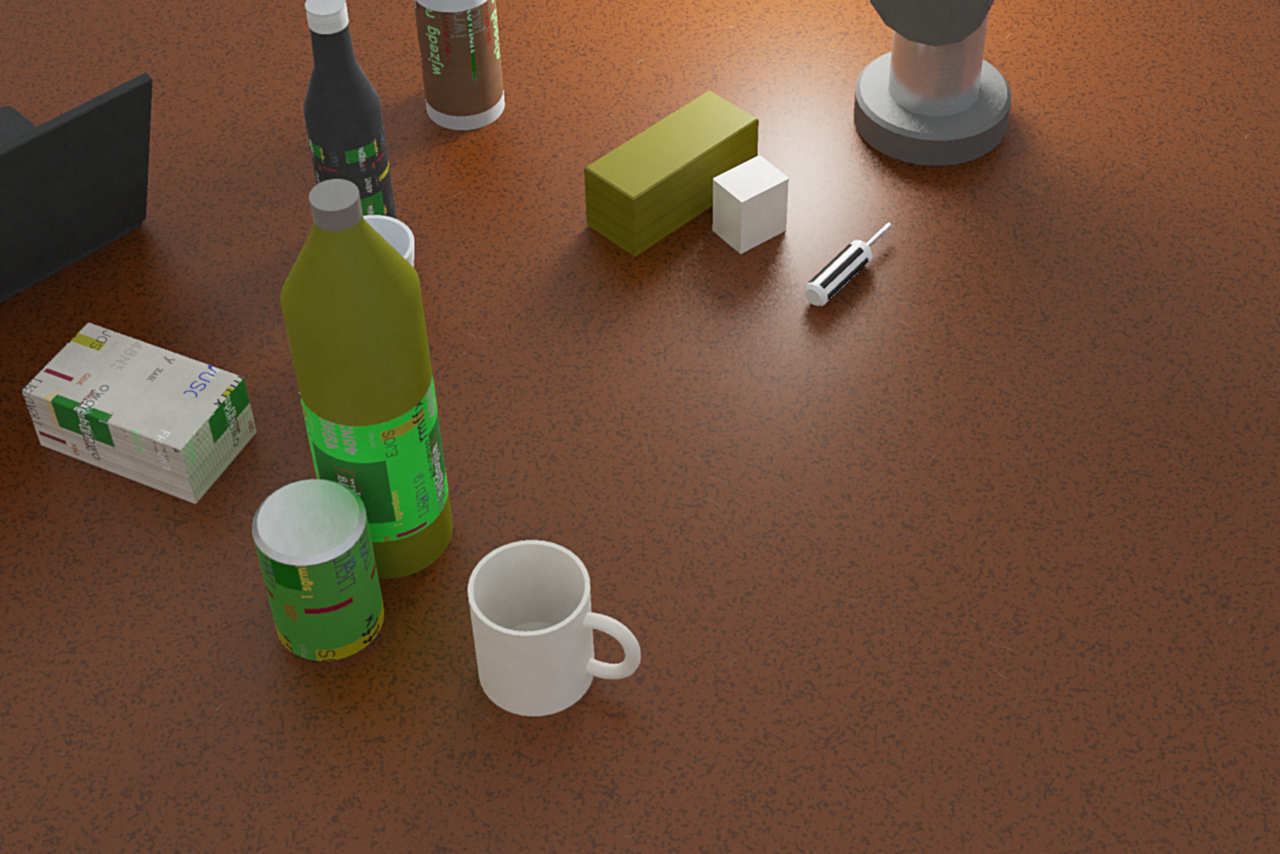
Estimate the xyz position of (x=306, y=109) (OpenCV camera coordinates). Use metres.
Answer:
(-0.258, -0.246, 1.502)

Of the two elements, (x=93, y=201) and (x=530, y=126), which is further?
(x=530, y=126)

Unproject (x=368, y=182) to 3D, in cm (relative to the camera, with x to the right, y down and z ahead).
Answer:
(-21.5, -19.4, 153.8)

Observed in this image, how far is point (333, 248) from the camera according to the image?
1175 mm

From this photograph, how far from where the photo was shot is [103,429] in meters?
1.399

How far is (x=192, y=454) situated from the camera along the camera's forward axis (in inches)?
54.59

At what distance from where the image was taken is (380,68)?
1.777 meters

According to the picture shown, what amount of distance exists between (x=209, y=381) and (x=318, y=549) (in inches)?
9.33

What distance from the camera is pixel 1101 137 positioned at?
66.46 inches

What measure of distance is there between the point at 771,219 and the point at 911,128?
15.8cm

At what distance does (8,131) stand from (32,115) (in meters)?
0.041

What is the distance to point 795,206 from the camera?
163.2cm

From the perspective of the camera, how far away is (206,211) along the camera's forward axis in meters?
1.642

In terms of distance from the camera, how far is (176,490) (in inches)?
55.56

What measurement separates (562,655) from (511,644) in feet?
0.120

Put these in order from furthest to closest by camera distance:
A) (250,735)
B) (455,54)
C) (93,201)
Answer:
(455,54)
(93,201)
(250,735)

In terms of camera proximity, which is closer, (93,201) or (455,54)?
(93,201)

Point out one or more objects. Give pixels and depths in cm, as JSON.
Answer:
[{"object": "mug", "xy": [537, 602], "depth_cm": 131.2}, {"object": "block", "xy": [667, 172], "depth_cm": 156.7}]
